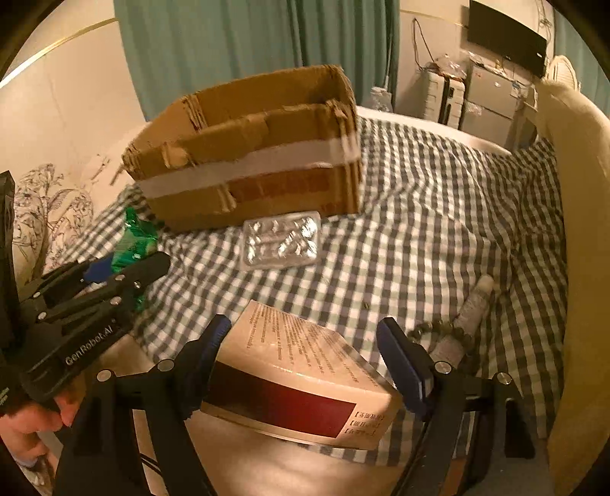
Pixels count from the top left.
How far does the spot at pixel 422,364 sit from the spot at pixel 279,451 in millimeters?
158 mm.
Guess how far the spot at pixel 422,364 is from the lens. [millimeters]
73 mm.
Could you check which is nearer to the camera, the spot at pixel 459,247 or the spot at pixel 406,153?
The spot at pixel 459,247.
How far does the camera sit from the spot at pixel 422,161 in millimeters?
344 mm.
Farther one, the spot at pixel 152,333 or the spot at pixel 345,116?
The spot at pixel 152,333.
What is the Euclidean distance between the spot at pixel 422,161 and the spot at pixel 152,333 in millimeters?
469 mm.
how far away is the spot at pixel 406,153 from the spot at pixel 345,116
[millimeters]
229 mm.
